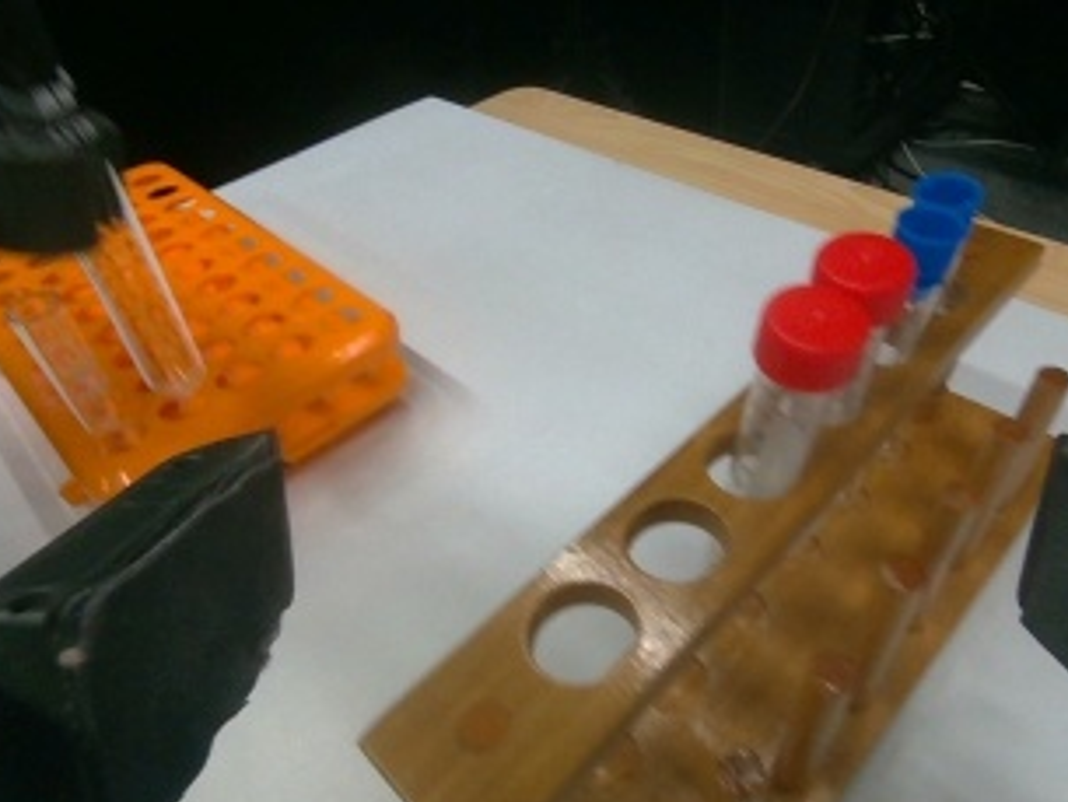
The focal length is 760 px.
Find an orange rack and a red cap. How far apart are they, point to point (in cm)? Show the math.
Orange rack: pixel (292, 334), depth ≈ 30.0 cm
Red cap: pixel (817, 323), depth ≈ 14.3 cm
Gap across the image ≈ 15.8 cm
Depth gap = 30.0 − 14.3 = 15.7 cm
Distance = √(gap across the image² + depth gap²) = √(15.8² + 15.7²) = 22.3 cm
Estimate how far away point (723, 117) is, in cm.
156.5
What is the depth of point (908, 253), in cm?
16.0
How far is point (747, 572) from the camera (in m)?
0.160
